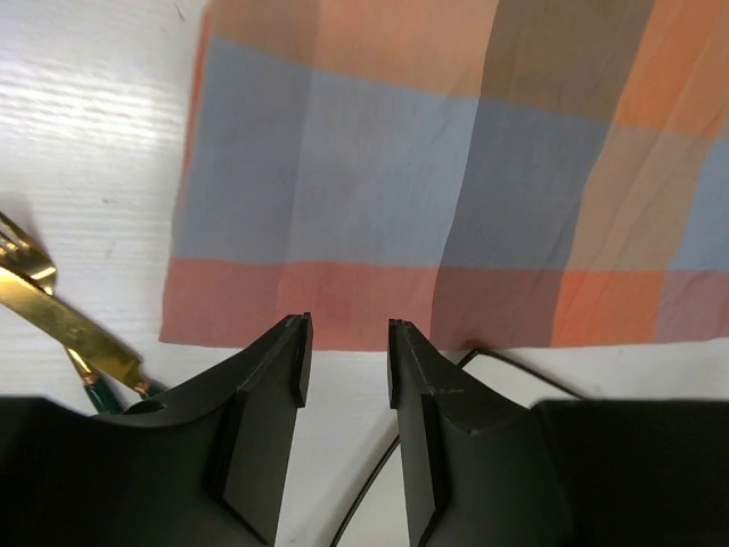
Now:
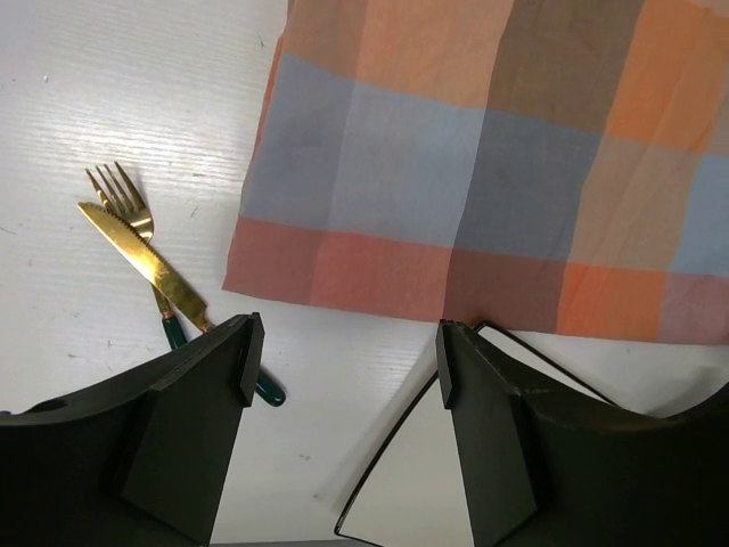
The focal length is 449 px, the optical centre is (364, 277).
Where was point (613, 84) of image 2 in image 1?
[626, 61]
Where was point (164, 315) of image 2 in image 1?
[86, 380]
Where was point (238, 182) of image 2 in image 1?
[165, 213]
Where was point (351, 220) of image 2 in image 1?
[317, 246]
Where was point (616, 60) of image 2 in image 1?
[632, 31]
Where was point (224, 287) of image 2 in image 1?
[161, 339]
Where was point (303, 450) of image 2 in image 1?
hidden
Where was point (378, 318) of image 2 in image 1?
[355, 352]
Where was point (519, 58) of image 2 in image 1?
[520, 31]
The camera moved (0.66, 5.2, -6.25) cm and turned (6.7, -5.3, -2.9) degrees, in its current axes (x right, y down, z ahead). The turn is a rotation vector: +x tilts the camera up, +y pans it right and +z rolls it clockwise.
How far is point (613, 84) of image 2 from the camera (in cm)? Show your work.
In image 1: (626, 61)
Lens distortion: small
Without the rotation = (626, 61) rotated by (-6.7, 5.3, 2.9) degrees = (680, 126)
Shift in x = 680 - 613 = 67 px
Pixels from centre = 680 - 364 = 316 px
Depth = (focal length * move right - pixels from centre * move ahead) / shift = (449 * 0.66 - 316 * (-6.25)) / 67 = (296.34 - (-1975)) / 67 = 2271.34 / 67 = 33.9 cm
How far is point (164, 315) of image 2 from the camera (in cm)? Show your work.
In image 1: (86, 380)
Lens distortion: small
Without the rotation = (86, 380) rotated by (-6.7, 5.3, 2.9) degrees = (127, 417)
Shift in y = 417 - 315 = 102 px
Pixels from centre = 417 - 277 = 140 px
Depth = (focal length * move down - pixels from centre * move ahead) / shift = (449 * 5.2 - 140 * (-6.25)) / 102 = (2334.8 - (-875)) / 102 = 3209.8 / 102 = 31.5 cm
